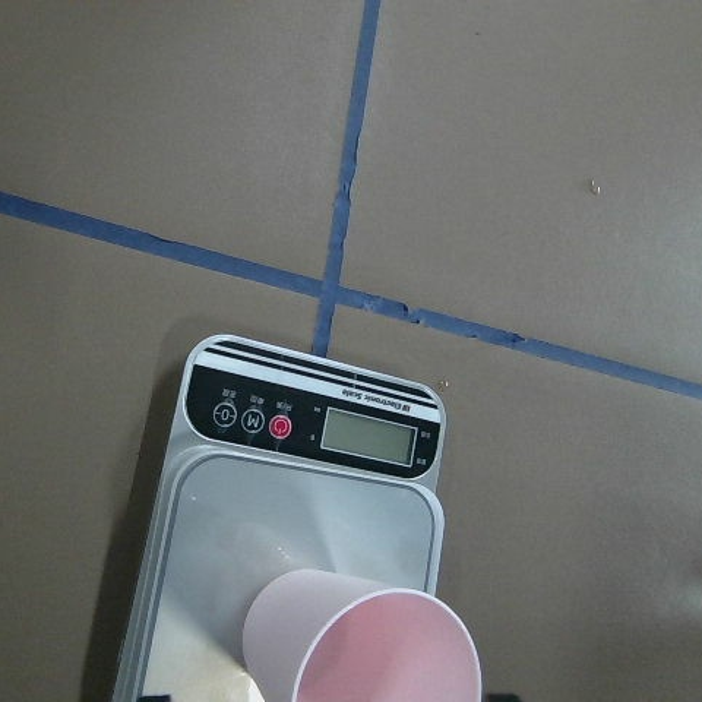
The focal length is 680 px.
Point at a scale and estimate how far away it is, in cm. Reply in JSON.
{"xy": [303, 457], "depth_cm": 34.0}
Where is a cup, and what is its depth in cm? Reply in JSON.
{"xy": [348, 654], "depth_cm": 30.0}
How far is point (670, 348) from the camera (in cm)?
46.7
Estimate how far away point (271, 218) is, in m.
0.362
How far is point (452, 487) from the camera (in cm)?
39.1
